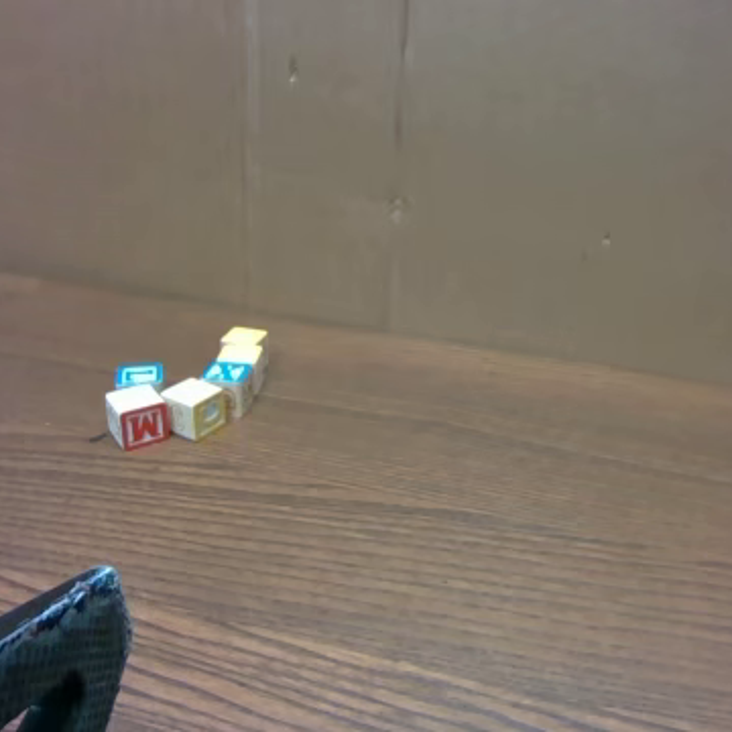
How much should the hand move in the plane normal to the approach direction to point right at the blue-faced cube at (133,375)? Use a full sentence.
It's 22.1 cm to the left and 13.0 cm down in the gripper's frame.
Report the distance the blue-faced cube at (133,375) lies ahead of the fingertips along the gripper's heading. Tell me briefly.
Around 34.7 cm to go.
